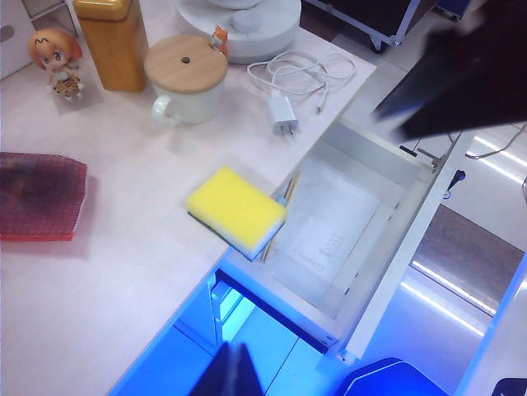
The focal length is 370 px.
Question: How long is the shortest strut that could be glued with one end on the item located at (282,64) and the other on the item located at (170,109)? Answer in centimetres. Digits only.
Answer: 10.4

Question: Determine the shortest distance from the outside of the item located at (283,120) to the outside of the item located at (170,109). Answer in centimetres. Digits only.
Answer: 6.8

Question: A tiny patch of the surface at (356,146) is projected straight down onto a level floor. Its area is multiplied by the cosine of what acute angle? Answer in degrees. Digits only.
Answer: 86

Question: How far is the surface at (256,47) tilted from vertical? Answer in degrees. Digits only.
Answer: 1

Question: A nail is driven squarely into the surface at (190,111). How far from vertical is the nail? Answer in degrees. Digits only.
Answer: 78

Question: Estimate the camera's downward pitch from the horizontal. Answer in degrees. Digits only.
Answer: 59

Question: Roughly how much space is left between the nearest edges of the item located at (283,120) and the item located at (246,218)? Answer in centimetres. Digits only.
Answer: 10.7

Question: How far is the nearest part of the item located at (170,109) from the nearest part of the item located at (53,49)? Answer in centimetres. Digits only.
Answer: 11.2

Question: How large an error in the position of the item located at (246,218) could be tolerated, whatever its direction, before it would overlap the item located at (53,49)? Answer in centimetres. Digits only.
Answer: 22.8

